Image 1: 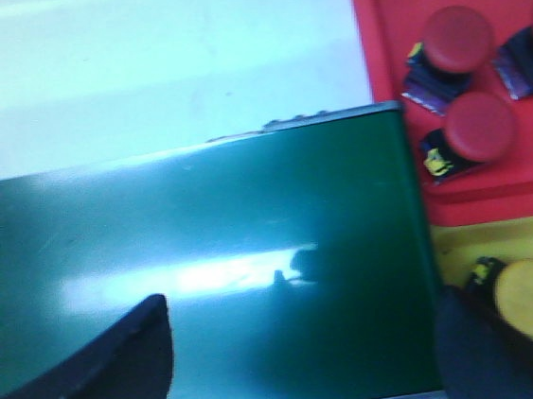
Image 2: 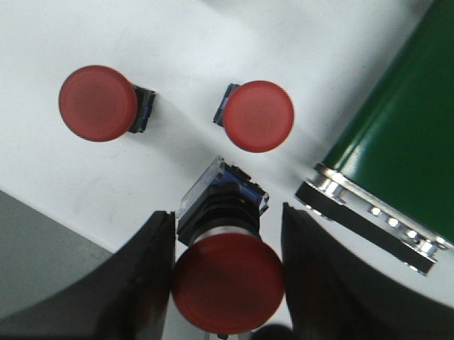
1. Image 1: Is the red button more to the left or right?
right
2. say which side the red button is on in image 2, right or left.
left
